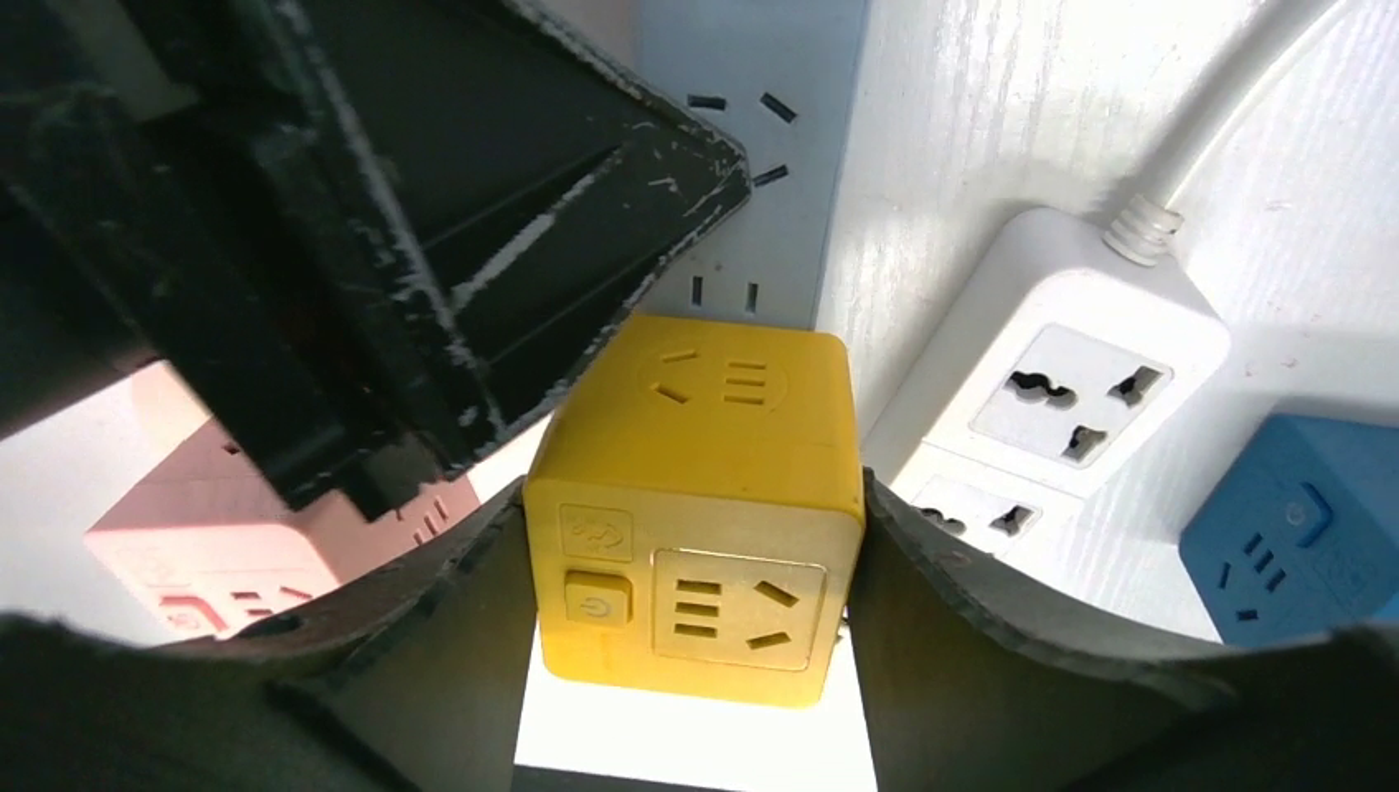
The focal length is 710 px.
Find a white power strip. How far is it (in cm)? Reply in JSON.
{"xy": [1081, 339], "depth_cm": 15.8}
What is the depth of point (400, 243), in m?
0.080
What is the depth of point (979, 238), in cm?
17.8
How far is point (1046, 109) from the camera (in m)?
0.159
